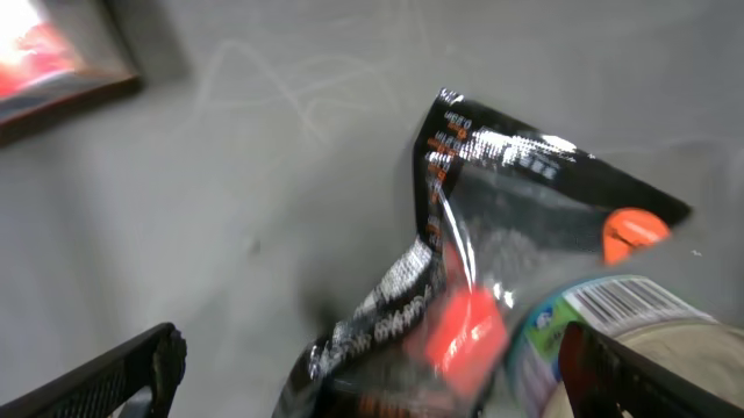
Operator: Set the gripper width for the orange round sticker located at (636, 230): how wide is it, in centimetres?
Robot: 1.9 centimetres
